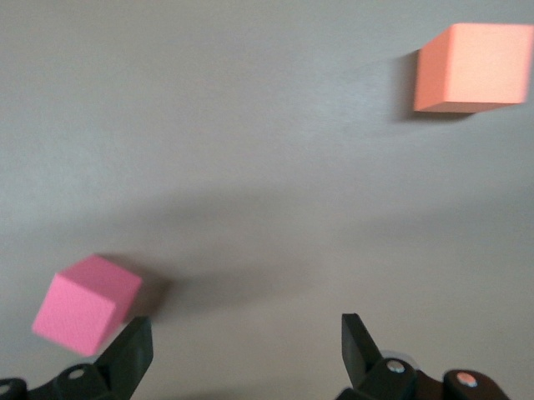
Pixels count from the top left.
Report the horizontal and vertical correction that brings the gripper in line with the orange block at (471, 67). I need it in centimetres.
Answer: Adjust 17.6 centimeters right and 15.7 centimeters up.
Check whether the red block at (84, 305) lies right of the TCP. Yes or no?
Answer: no
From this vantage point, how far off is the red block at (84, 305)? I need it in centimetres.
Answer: 29.0 centimeters.
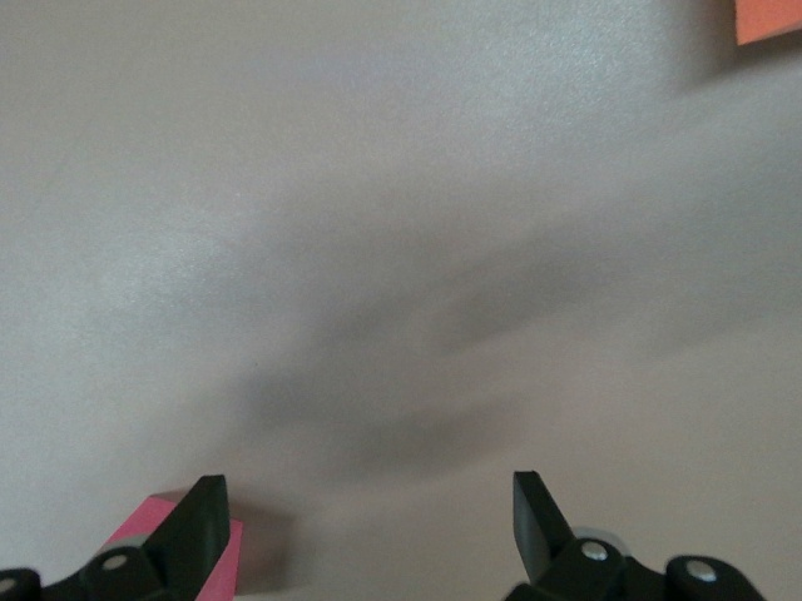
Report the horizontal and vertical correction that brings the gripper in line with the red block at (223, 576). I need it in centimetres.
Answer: Adjust 8.8 centimeters left and 10.3 centimeters down.
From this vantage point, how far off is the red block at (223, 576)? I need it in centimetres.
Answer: 26.5 centimeters.
